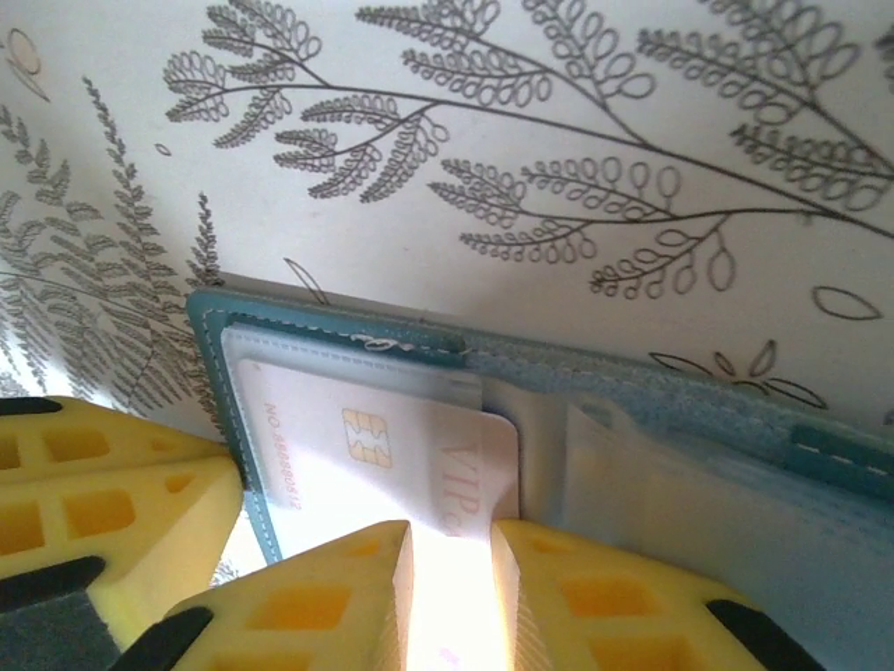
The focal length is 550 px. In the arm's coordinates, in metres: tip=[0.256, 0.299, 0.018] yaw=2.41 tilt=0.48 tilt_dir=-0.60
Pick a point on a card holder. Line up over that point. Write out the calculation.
Card holder: pixel (532, 380)
Going straight down, the gripper lands at: (466, 528)
Offset right in the image ≈ 0.009 m
Offset up in the image ≈ 0.034 m
Image right, in the arm's axes = (cos(yaw), sin(yaw)) = (cos(2.41), sin(2.41)) = (-0.744, 0.668)
Image up, in the arm's axes = (-sin(yaw), cos(yaw)) = (-0.668, -0.744)
Move = offset right × image right + offset up × image up = 0.009 × (-0.744, 0.668) + 0.034 × (-0.668, -0.744) = (-0.029, -0.019) m
New position = tip + move = (0.256, 0.299) + (-0.029, -0.019) = (0.227, 0.280) m
Length of the move = √((-0.029)² + (-0.019)²) = 0.035 m
Already lined up (within 0.02 m)? 0.035 ≥ 0.02, so no
